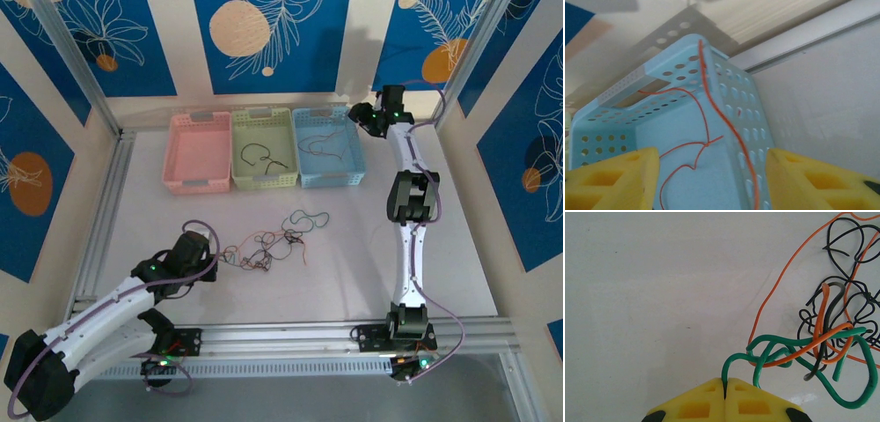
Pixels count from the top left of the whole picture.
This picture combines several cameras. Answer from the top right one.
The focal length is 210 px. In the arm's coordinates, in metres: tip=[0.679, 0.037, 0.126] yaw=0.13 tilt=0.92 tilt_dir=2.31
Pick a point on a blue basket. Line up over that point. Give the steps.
Blue basket: at (747, 120)
Where the gripper would land: (735, 154)
Error right in the picture ≈ -0.011 m, ignoring height (the point only appears right of the landing spot because of the viewpoint)
Error up in the picture ≈ 0.020 m
Picture right, in the arm's axes = (cos(yaw), sin(yaw)) = (cos(0.13), sin(0.13)) = (0.992, 0.130)
Picture up, in the arm's axes = (-sin(yaw), cos(yaw)) = (-0.130, 0.992)
Move = error right × picture right + error up × picture up = -0.011 × (0.992, 0.130) + 0.020 × (-0.130, 0.992) = (-0.014, 0.018) m
New position = tip + move = (0.679, 0.037) + (-0.014, 0.018) = (0.665, 0.055) m
Length of the move = √((-0.014)² + 0.018²) = 0.023 m
Already lined up (within 0.02 m)? 0.023 ≥ 0.02, so no
